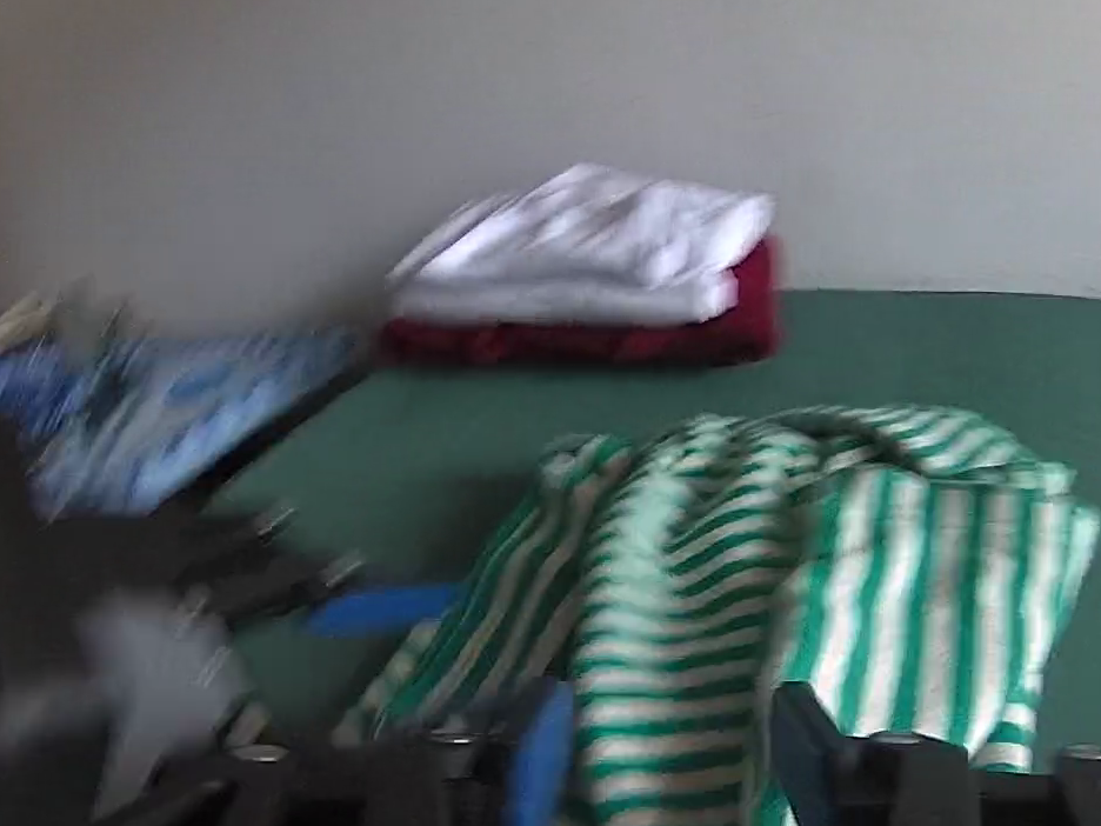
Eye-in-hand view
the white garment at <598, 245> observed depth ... 0.506 meters.
